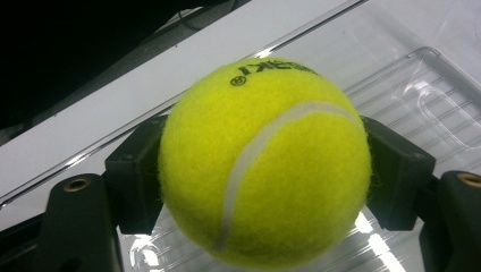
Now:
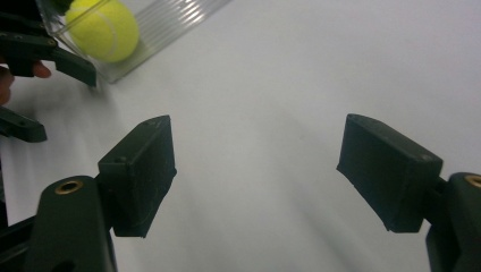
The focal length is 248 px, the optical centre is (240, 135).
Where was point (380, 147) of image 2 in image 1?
on the gripper
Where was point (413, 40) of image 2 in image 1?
out of view
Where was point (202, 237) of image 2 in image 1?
out of view
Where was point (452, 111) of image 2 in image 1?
out of view
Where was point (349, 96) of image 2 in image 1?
out of view
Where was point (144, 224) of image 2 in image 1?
on the gripper
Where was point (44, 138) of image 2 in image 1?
out of view
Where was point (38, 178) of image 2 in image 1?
out of view
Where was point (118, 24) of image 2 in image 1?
out of view
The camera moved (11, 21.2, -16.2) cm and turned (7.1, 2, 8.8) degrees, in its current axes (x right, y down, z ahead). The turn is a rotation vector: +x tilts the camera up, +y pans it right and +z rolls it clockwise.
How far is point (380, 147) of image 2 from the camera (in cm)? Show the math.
Same point in image 1: it moves with the camera, so can't triangulate
Depth by eye ≈ 7.9 cm
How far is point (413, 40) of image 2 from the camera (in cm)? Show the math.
Same point in image 1: out of view, so can't triangulate
Depth by eye ≈ 19.9 cm
